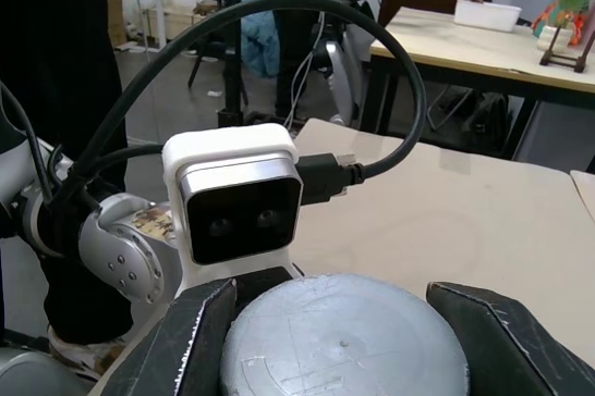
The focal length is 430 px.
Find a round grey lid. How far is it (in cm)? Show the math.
Location: (328, 343)
Opposite edges: (221, 375), (467, 384)
Span in pixels = sqrt((467 - 221)**2 + (384 - 375)**2) = 246 px
Real span ~ 4.2 cm
Distance from the camera = focal length * real span / span in pixels = 430 * 4.2 / 246 = 7.3 cm
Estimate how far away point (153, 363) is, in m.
0.063
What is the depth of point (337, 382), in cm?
7.2
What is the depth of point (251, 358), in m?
0.076
